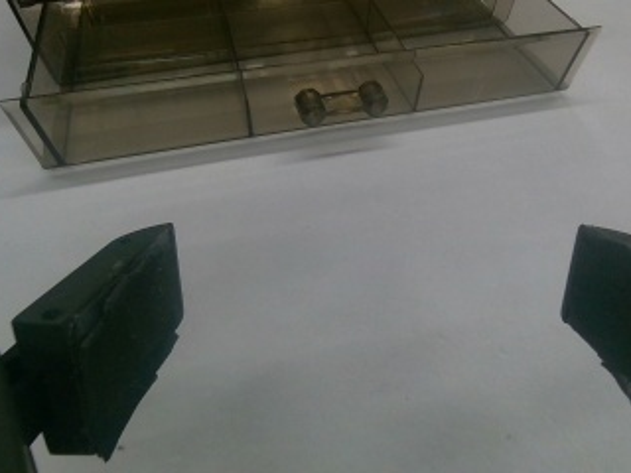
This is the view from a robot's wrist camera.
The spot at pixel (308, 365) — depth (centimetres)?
Roughly 12 cm.
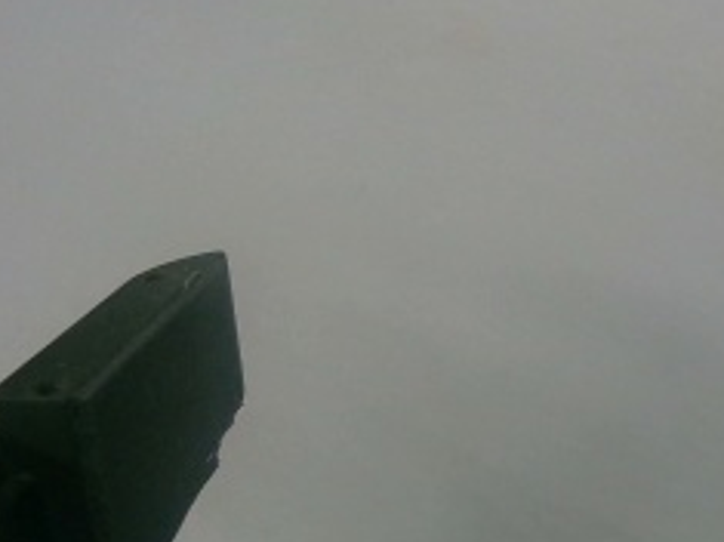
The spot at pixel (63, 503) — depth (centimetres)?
Roughly 7 cm.
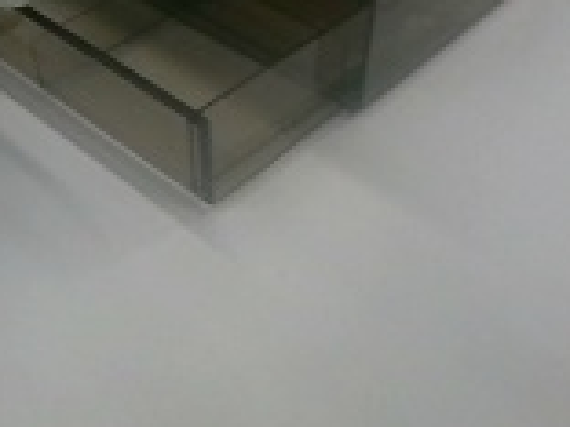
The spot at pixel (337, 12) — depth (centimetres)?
Roughly 25 cm.
